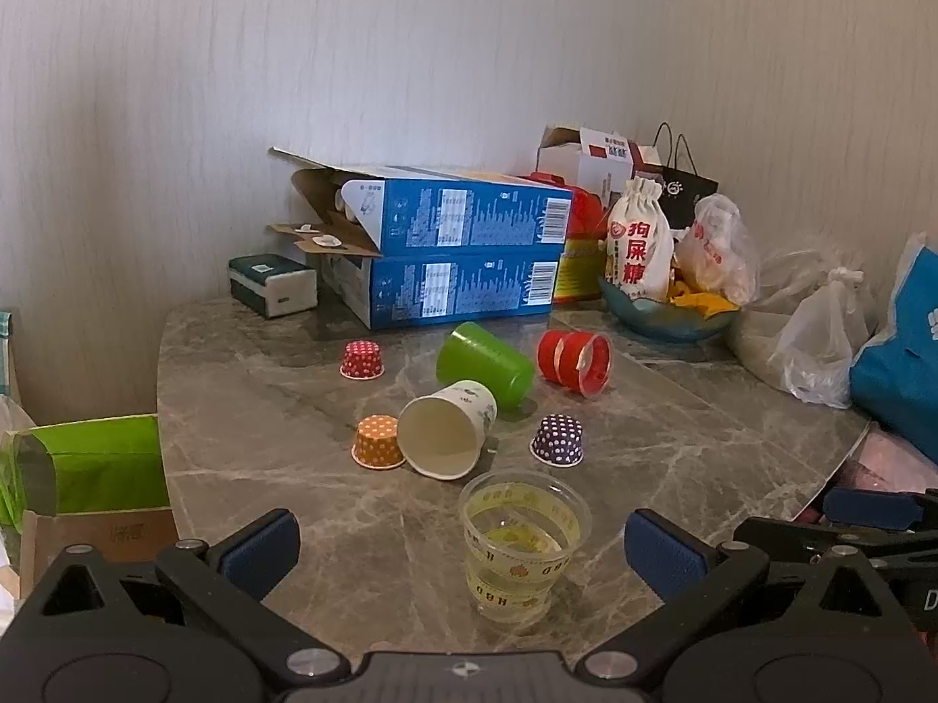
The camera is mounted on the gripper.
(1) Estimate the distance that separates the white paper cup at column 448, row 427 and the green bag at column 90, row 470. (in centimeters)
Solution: 36.2 centimeters.
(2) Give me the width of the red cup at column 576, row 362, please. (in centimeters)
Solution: 9.1 centimeters.
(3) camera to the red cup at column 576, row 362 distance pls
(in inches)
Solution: 21.2 inches.
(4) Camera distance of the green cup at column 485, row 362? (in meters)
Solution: 0.501 meters.
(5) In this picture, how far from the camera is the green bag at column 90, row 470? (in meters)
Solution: 0.398 meters.
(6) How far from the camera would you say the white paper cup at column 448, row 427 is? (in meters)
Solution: 0.398 meters.
